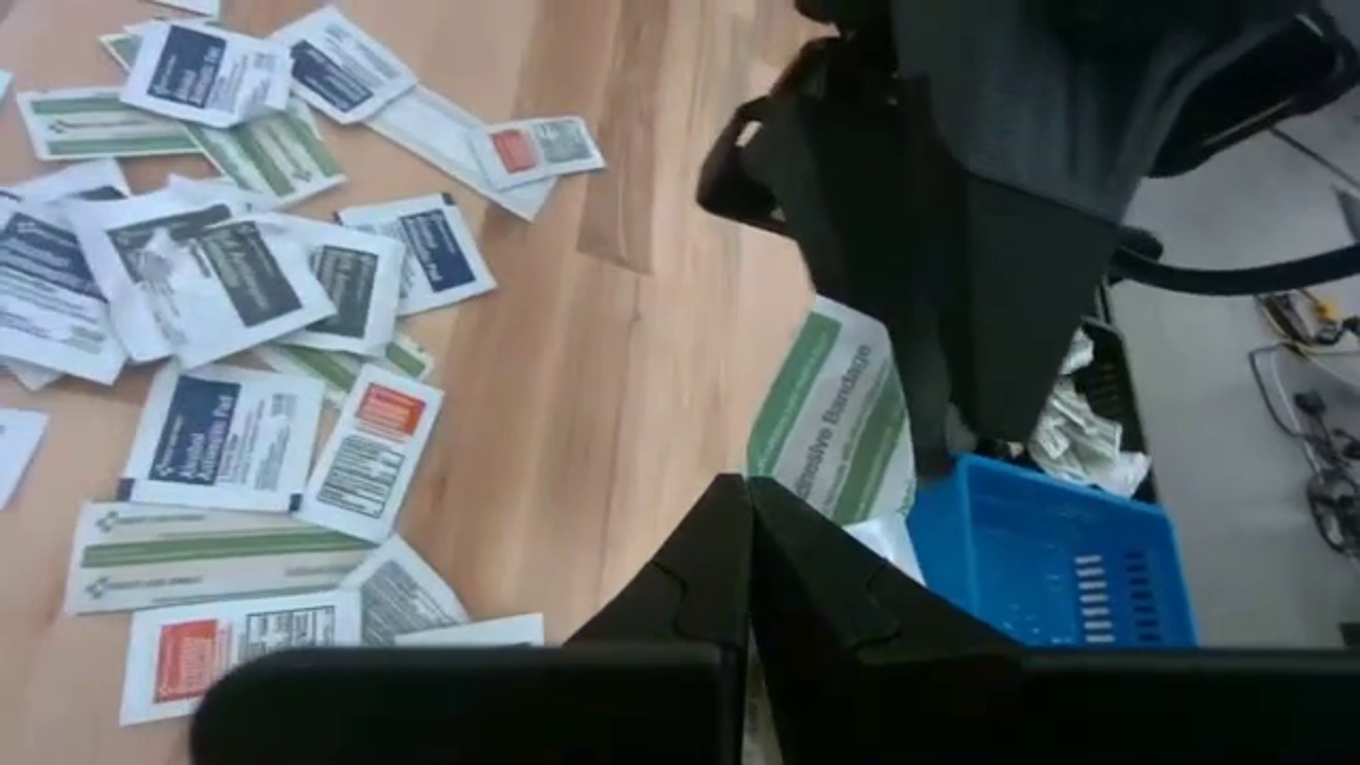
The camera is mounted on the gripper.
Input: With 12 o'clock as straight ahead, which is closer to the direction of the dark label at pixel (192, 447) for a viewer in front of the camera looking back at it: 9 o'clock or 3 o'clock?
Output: 3 o'clock
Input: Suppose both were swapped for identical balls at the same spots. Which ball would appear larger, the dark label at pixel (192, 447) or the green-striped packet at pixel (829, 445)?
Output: The green-striped packet
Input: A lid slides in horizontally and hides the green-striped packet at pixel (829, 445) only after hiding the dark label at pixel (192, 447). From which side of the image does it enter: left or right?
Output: Left
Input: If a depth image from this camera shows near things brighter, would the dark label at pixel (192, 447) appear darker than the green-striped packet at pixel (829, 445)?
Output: Yes
